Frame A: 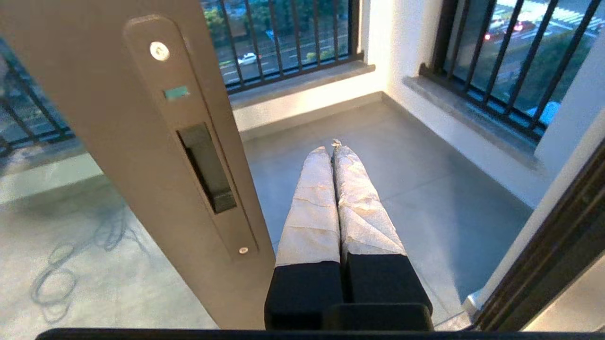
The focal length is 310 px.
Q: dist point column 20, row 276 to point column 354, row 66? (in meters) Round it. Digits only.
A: 2.1
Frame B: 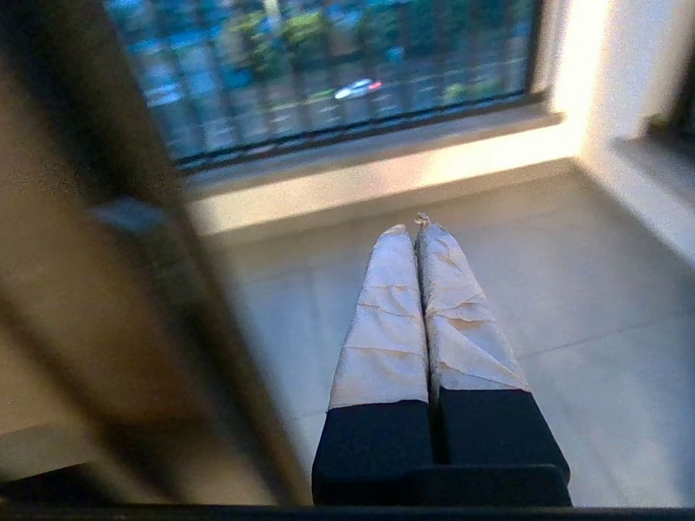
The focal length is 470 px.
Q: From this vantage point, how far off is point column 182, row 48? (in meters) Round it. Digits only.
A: 1.6
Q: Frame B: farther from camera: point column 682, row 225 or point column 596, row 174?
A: point column 596, row 174
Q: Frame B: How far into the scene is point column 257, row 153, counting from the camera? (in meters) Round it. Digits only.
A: 1.8
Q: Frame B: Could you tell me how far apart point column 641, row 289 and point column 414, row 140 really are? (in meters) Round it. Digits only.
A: 0.9
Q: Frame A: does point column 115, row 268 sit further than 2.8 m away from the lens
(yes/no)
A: no
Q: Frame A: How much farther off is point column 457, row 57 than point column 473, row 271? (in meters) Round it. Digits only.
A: 0.4
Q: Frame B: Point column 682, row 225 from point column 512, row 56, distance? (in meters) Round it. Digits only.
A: 0.9
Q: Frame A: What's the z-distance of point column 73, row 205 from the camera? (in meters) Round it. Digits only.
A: 1.7
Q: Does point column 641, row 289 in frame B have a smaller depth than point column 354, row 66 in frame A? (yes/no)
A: yes
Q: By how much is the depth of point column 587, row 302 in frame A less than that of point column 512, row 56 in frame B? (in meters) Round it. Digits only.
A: 1.1
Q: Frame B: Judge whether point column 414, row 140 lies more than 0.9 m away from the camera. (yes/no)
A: yes
